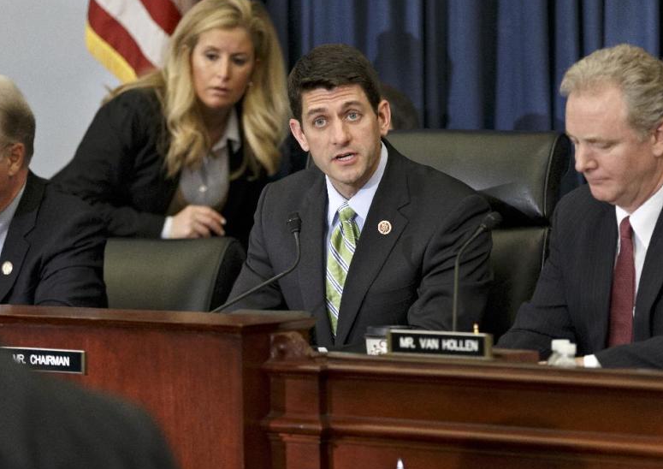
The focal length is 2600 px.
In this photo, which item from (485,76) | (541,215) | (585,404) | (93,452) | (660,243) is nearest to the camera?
(93,452)

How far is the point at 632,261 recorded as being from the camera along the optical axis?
5817mm

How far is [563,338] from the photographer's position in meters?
6.00

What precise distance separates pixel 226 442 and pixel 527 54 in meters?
4.44

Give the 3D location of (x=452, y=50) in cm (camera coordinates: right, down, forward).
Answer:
(41, -62, 878)

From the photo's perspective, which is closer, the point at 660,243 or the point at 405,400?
the point at 405,400

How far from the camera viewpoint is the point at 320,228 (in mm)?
6455

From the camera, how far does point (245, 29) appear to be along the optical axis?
8.73 m

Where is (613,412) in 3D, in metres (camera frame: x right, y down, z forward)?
(0.43, 0.27, 3.95)

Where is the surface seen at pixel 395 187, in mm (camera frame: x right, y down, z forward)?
(160, -119, 6504)

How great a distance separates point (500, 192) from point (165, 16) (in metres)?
2.80

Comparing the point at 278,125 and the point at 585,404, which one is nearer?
the point at 585,404

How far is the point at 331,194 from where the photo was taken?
259 inches

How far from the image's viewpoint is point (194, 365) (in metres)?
4.26

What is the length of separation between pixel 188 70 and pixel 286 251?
2384 mm

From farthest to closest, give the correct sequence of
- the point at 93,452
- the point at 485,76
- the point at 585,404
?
the point at 485,76, the point at 585,404, the point at 93,452

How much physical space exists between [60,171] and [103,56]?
20.6 inches

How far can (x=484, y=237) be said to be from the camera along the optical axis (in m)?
6.48

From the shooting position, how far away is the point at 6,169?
21.9ft

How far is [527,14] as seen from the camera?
8435 millimetres

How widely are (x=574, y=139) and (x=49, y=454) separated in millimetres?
3724

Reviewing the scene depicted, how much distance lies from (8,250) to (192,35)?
234cm

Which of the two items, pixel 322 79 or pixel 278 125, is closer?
pixel 322 79
